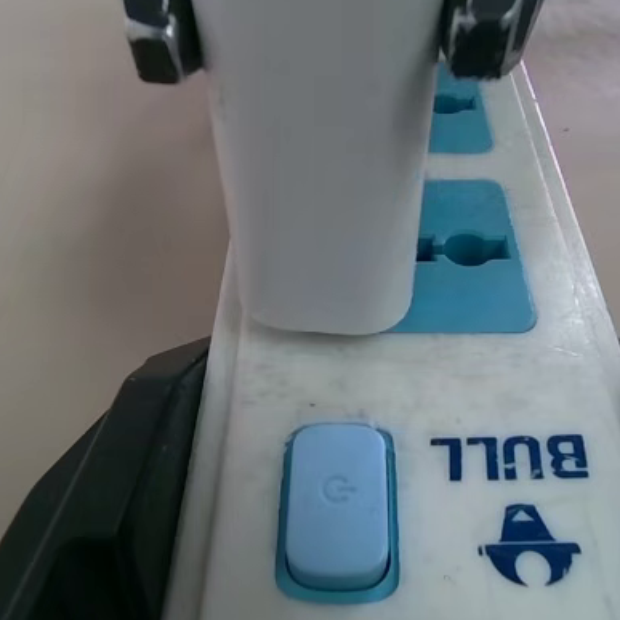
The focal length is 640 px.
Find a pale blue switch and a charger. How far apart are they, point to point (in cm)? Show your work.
Pale blue switch: pixel (338, 505), depth ≈ 7.3 cm
Charger: pixel (318, 132), depth ≈ 6.7 cm
Gap in the image plane ≈ 4.2 cm
Depth gap = 7.3 - 6.7 = 0.6 cm
Distance = √(gap in the image plane² + depth gap²) = √(4.2² + 0.6²) = 4.2 cm
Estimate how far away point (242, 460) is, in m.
0.08
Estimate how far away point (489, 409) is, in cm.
8.4
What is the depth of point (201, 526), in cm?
7.4
